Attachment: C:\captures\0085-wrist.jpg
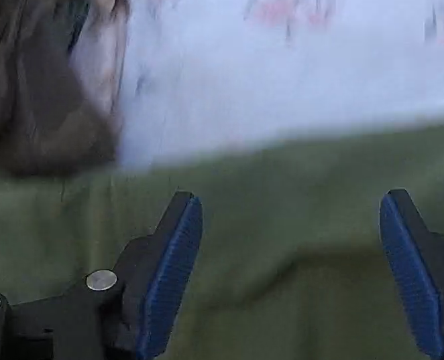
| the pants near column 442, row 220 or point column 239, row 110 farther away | point column 239, row 110 |
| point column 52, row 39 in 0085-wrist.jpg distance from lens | 22.4 cm |
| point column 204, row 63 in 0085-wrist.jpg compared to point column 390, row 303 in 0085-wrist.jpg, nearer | point column 390, row 303 in 0085-wrist.jpg |
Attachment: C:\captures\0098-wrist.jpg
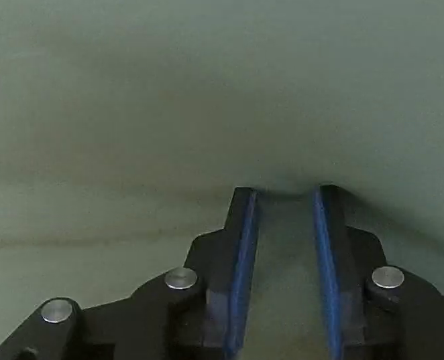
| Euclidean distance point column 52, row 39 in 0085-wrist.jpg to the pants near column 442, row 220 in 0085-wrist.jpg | 22.8 cm |
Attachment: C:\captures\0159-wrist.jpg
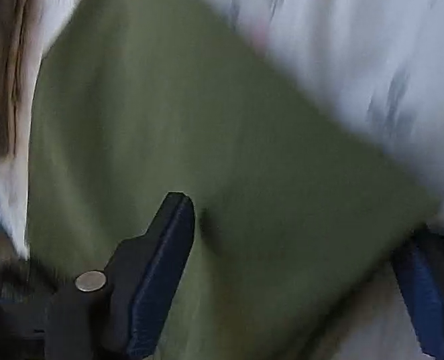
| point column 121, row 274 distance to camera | 8.8 cm |
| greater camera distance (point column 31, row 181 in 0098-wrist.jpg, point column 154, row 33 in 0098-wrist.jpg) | point column 31, row 181 in 0098-wrist.jpg |
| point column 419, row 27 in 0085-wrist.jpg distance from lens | 19.2 cm |
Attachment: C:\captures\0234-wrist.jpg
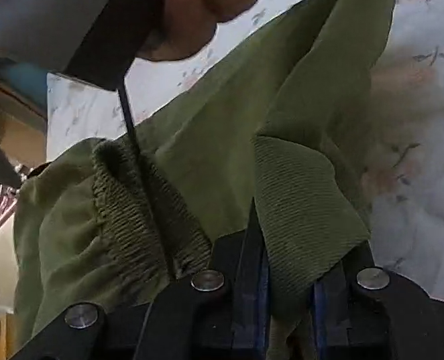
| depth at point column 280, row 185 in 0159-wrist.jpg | 11.9 cm |
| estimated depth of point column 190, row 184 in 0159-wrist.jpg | 14.7 cm |
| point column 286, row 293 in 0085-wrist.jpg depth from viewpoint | 16.1 cm |
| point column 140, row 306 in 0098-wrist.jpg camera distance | 7.3 cm |
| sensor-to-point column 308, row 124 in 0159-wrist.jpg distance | 11.4 cm |
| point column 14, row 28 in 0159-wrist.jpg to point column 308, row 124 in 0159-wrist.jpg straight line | 54.8 cm |
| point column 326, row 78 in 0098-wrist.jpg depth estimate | 9.6 cm |
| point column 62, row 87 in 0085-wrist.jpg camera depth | 23.2 cm |
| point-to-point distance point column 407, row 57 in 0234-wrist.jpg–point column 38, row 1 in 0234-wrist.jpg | 22.2 cm |
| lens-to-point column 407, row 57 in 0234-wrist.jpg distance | 23.7 cm |
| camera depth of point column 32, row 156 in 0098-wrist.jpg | 12.0 cm |
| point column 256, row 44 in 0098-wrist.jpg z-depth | 9.7 cm |
